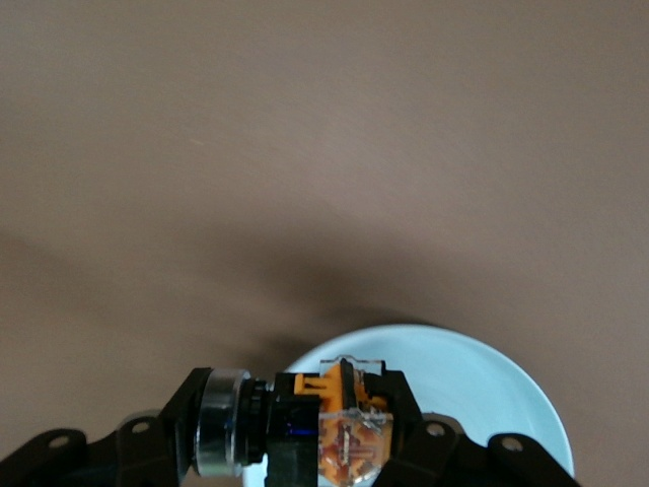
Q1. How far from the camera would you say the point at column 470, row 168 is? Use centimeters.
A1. 21.9cm.

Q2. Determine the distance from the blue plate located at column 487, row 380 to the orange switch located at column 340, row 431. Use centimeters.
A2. 13.8cm.

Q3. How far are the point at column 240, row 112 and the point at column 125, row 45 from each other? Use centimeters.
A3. 7.6cm.

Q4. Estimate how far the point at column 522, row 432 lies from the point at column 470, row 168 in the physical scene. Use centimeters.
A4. 15.9cm.

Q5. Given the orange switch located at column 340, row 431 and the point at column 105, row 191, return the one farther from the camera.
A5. The point at column 105, row 191.

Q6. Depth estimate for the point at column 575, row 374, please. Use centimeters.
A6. 23.0cm.

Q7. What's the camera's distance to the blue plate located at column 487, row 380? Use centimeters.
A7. 22.8cm.

